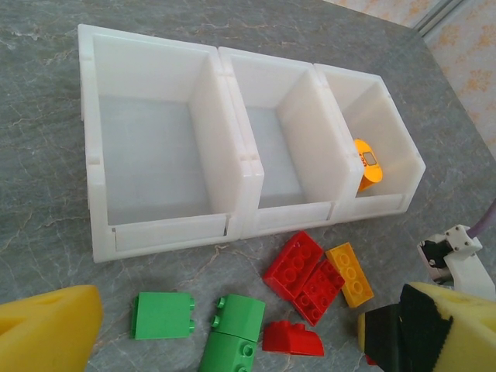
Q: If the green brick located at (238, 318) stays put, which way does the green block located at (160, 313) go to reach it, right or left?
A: right
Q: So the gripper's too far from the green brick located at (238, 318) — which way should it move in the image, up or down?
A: down
